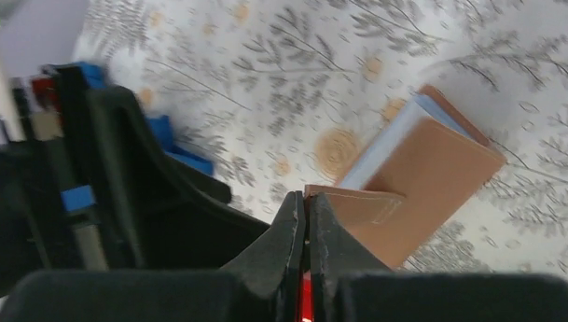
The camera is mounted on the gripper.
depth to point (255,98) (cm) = 35.1
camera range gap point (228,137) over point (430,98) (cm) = 10.5
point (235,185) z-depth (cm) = 36.6
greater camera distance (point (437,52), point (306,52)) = point (306,52)
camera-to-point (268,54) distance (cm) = 34.1
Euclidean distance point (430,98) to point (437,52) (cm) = 3.1
